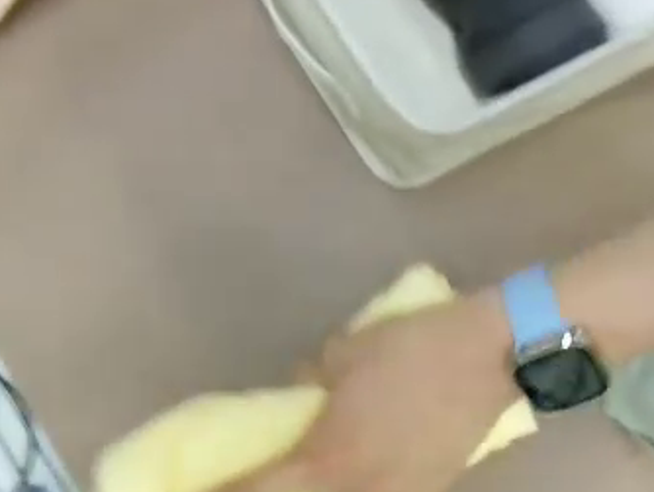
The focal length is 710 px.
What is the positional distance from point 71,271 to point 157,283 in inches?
2.39

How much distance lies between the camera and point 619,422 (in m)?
0.45

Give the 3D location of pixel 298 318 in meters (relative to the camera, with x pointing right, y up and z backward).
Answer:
(-0.018, -0.046, -0.457)

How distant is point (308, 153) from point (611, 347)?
0.25 meters

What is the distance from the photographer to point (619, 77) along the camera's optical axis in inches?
17.01

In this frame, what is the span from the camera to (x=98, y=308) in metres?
0.45

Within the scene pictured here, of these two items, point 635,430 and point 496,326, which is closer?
point 496,326

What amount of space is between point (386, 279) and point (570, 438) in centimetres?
16.7

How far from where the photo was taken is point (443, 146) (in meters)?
0.37

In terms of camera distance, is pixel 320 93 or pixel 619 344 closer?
pixel 619 344

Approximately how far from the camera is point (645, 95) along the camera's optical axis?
0.48m

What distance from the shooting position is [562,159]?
0.47 metres

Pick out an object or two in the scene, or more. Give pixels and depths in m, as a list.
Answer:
- yellow towel (202, 475): 0.323 m

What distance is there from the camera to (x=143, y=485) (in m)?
0.32

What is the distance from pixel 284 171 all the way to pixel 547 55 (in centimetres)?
18.3

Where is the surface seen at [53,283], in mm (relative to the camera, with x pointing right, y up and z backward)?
(-183, -22, -455)

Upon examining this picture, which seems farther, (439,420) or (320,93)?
(320,93)

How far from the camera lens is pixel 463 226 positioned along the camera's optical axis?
1.526 feet
